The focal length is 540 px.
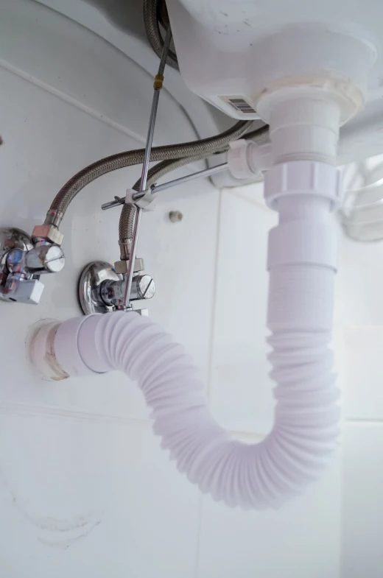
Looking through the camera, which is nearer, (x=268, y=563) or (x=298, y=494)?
(x=298, y=494)

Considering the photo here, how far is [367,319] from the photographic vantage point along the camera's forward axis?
1.16m

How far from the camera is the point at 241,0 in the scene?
46 cm

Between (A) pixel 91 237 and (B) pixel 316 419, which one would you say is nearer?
(B) pixel 316 419

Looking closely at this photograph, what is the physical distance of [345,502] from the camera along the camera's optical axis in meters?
1.10

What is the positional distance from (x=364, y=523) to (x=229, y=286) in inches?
22.3

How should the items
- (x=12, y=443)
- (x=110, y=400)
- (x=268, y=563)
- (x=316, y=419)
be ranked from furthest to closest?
(x=268, y=563) → (x=110, y=400) → (x=12, y=443) → (x=316, y=419)

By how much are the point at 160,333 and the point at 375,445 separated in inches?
28.4

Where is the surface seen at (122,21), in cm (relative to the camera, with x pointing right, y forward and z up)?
(-9, 69, 34)

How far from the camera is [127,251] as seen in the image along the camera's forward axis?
25.7 inches

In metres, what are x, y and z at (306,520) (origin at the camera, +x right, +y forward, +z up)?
(0.22, 1.02, -0.44)

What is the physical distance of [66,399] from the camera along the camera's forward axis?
2.19 feet

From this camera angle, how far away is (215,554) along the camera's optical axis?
84cm

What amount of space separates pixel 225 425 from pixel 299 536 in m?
0.31

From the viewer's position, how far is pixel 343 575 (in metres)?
1.08

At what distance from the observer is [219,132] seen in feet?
2.80

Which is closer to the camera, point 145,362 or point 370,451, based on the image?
point 145,362

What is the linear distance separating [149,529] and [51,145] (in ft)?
1.74

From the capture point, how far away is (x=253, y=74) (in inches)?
20.6

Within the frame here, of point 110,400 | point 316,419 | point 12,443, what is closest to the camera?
point 316,419

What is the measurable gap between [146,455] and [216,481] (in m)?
0.28

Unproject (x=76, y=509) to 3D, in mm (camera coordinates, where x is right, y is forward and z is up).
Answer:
(-141, 665, -272)

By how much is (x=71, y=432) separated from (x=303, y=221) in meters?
0.39
